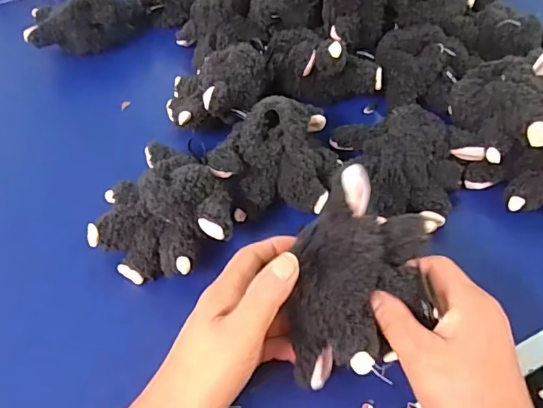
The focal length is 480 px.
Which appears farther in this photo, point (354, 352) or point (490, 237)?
point (490, 237)

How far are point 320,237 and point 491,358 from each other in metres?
0.123

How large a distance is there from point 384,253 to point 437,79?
0.839ft

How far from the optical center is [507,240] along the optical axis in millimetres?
416

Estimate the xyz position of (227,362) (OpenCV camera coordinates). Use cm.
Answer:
(-2.6, 9.1, 27.8)

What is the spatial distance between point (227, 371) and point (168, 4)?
19.93 inches

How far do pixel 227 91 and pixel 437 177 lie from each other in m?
0.205

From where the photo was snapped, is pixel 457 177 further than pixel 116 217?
Yes

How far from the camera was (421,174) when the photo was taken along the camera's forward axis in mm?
415

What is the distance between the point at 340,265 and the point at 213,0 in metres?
0.372

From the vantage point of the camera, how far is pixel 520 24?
1.623 ft

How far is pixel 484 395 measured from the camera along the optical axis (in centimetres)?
26.9

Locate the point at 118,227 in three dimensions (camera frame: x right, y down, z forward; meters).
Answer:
(-0.126, 0.019, 0.398)

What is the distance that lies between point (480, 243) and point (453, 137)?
97mm

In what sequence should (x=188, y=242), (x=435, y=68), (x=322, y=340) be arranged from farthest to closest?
(x=435, y=68)
(x=188, y=242)
(x=322, y=340)

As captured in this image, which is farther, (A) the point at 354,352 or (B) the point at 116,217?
(B) the point at 116,217

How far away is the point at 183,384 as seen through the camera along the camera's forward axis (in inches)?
10.94

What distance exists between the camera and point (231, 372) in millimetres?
279

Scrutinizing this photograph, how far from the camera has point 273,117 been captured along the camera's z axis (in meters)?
0.425

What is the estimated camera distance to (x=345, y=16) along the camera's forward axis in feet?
1.674

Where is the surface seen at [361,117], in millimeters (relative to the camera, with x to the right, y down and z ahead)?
(98, -95, 526)

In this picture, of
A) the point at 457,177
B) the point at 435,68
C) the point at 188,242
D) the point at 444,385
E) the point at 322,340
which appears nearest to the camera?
the point at 444,385

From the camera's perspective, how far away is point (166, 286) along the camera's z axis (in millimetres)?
401
